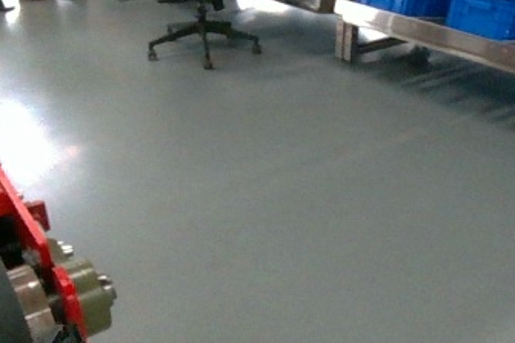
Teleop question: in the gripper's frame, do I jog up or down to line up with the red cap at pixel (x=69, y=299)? down
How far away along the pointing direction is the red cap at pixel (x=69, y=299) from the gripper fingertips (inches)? 11.4
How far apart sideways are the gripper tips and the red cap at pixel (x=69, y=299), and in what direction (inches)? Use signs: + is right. -6.5
